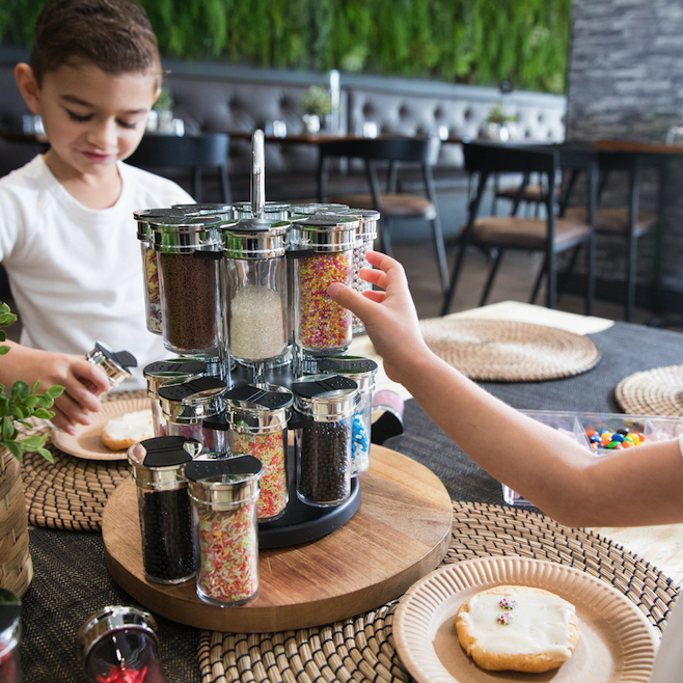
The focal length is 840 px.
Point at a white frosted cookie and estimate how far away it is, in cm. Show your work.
Pixel: (517, 629)
Edges: (456, 624), (578, 634)
Size in pixels = √((578 - 456)² + (634 - 624)²) = 122 px
Physical size ≈ 8.1 cm
Depth = focal length × physical size / size in pixels = 840 × 8.1 / 122 = 55.8 cm
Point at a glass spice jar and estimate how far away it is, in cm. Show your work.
Pixel: (226, 527)
Edges: (224, 458), (228, 606)
Size in pixels = √((228 - 224)² + (606 - 458)²) = 148 px
Physical size ≈ 9.7 cm
Depth = focal length × physical size / size in pixels = 840 × 9.7 / 148 = 55.1 cm
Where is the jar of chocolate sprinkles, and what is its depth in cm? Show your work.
Pixel: (164, 509)
Edges: (157, 437), (171, 584)
Size in pixels = √((171 - 157)² + (584 - 437)²) = 148 px
Physical size ≈ 10.2 cm
Depth = focal length × physical size / size in pixels = 840 × 10.2 / 148 = 57.9 cm
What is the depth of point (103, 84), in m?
0.992
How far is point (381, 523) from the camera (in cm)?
66.4
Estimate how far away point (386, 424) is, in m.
0.820
